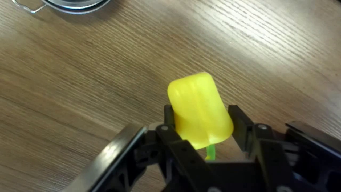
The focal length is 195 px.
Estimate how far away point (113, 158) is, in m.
0.093
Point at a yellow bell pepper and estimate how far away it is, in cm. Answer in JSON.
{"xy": [197, 104], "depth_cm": 15.4}
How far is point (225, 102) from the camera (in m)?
0.257
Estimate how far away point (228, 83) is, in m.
0.251
